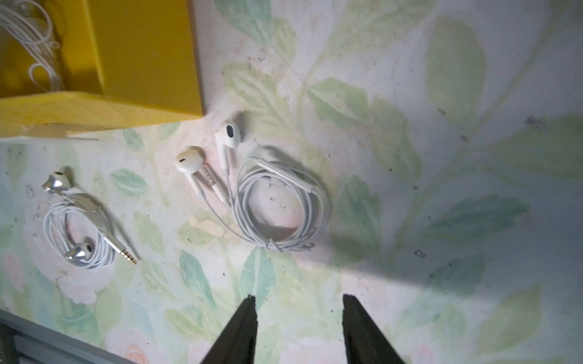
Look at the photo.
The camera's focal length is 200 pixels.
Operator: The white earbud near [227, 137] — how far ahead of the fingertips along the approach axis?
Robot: 0.061 m
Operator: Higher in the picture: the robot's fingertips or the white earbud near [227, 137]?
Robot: the white earbud near [227, 137]
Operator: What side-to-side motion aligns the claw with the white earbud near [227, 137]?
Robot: 0.041 m to the left
